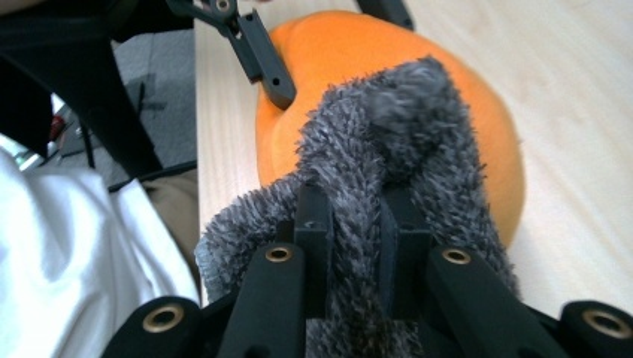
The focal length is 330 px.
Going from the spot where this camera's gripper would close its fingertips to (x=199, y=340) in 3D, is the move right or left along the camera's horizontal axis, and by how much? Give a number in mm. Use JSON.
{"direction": "left", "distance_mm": 29}

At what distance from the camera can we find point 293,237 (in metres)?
0.079

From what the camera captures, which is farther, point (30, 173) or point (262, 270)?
point (30, 173)

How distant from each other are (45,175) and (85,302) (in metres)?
0.163

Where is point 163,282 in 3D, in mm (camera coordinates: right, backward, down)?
(-128, -271, 87)

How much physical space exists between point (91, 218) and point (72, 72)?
188mm

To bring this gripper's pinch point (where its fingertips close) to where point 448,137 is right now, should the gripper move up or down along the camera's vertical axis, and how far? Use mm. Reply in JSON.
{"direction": "up", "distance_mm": 17}

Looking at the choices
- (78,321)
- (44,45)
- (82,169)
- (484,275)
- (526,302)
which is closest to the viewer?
(484,275)

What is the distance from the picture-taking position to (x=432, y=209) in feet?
0.292

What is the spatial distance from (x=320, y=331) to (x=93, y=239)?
0.247 meters

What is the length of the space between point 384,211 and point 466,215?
0.024m

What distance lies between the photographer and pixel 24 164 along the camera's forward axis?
1197 millimetres

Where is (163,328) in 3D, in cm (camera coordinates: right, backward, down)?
(-2.5, -5.3, 2.5)

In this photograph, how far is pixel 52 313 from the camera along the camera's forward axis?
8.24 inches

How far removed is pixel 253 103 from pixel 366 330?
21.9cm

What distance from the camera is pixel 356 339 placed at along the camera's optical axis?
0.270 feet

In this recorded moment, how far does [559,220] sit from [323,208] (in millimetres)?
167

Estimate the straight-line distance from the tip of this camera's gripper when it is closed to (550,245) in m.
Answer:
0.135

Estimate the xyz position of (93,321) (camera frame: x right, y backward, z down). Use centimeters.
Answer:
(-15.4, -22.2, 9.8)

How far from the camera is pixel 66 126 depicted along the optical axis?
1291 mm

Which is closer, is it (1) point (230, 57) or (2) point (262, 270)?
(2) point (262, 270)

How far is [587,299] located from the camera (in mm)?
161

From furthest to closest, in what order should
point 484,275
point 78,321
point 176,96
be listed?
1. point 176,96
2. point 78,321
3. point 484,275

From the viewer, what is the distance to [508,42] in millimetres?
256

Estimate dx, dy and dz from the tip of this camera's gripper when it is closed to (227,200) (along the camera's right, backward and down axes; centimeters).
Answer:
(-6.9, -10.9, 0.8)

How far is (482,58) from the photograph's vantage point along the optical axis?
0.251 meters

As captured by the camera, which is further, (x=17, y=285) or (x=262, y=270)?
(x=17, y=285)
